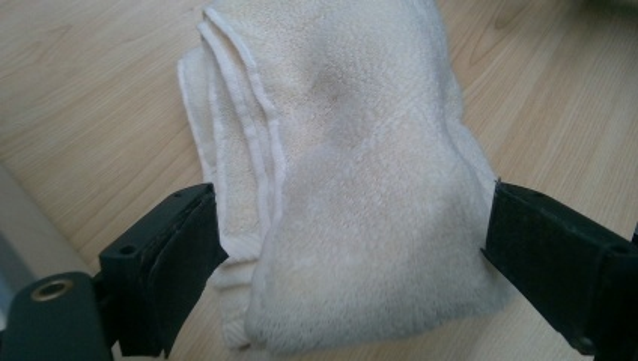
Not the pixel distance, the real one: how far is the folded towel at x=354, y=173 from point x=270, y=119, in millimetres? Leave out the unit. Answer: 69
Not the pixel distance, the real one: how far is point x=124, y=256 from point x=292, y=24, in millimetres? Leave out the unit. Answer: 156
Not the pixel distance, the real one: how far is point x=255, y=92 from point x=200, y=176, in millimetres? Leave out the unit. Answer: 66
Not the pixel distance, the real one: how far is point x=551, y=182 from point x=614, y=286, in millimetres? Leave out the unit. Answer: 169
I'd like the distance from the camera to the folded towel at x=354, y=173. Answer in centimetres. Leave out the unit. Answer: 12.2
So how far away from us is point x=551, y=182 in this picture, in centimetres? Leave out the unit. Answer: 20.3
